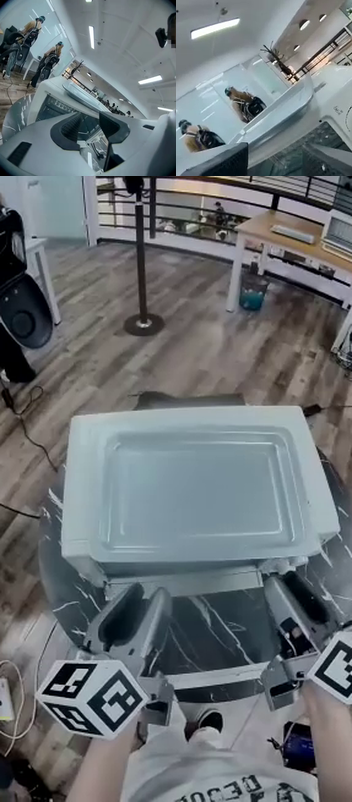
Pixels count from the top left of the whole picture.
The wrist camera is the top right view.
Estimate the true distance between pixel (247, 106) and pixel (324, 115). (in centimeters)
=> 160.3
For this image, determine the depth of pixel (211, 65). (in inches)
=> 131.6
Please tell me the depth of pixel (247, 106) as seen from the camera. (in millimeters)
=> 1692
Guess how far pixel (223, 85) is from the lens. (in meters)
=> 3.212
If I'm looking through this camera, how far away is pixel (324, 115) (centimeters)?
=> 13.6
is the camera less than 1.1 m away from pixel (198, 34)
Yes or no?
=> No.
